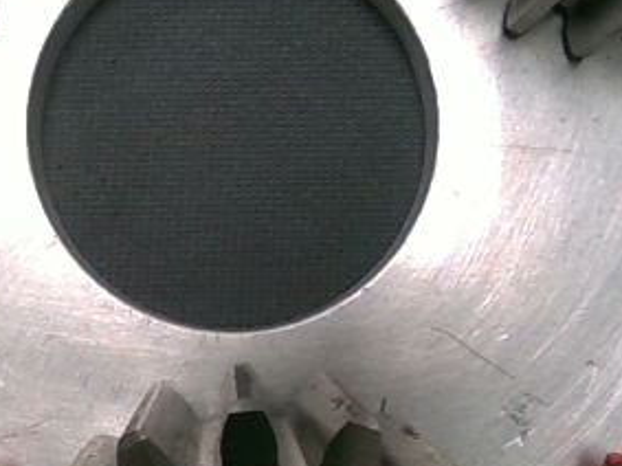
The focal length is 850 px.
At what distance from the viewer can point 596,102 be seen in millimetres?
110

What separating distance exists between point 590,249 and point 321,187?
3.4cm

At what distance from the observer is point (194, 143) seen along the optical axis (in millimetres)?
110

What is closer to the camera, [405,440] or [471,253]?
[405,440]

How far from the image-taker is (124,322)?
103 millimetres

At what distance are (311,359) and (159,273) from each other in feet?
0.074

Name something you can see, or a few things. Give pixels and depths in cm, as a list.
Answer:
- round plate [614, 311]: 10.9 cm

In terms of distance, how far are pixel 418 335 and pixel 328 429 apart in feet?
0.083

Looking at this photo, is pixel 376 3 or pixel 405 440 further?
pixel 376 3

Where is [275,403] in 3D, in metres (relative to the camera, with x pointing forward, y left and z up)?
(0.103, 0.004, -0.021)

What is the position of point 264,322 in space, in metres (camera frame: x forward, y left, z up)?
(0.109, 0.006, -0.012)

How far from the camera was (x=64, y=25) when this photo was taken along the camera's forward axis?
10.5cm

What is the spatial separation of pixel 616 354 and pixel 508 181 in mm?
26

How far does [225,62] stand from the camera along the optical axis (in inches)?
4.38

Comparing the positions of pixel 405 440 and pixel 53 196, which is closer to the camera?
pixel 405 440

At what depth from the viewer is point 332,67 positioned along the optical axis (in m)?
0.113

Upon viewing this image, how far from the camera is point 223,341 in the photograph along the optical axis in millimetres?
104

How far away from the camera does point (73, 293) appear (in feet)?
0.336
